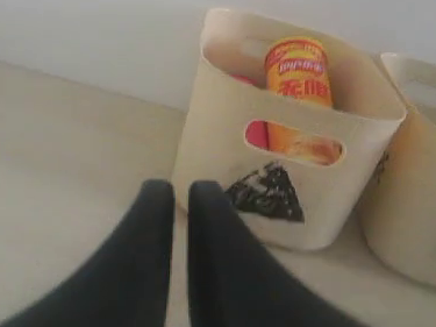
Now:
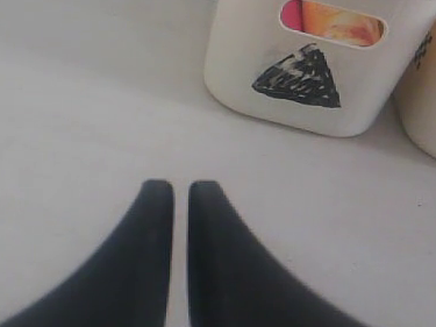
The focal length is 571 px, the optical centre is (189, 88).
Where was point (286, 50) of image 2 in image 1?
[251, 167]
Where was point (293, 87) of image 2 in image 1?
[259, 202]
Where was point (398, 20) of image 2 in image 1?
[354, 141]
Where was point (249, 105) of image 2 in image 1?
hidden
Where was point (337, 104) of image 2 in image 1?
[301, 218]
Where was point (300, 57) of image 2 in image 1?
[264, 174]
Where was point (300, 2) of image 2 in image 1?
[264, 123]
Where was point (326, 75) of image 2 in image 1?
[289, 190]
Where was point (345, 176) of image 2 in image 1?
hidden
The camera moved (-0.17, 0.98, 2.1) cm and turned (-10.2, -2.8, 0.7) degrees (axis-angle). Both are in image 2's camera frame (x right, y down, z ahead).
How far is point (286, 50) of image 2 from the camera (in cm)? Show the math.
Same point in image 1: (251, 167)
Lens distortion: small
Corrected for the turn = (251, 167) rotated by (10.2, 2.8, -0.7) degrees = (279, 64)
Disparity in y = 64 - 50 = 14 px
Pixels from centre = 64 - 88 = -24 px
Depth = (focal length × move down - pixels from centre × move ahead) / disparity = (571 × 0.98 - (-24) × 2.1) / 14 = (559.58 - (-50.4)) / 14 = 609.98 / 14 = 43.6 cm
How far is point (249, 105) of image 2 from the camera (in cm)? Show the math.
Same point in image 1: hidden, so can't triangulate
Depth ≈ 47.6 cm
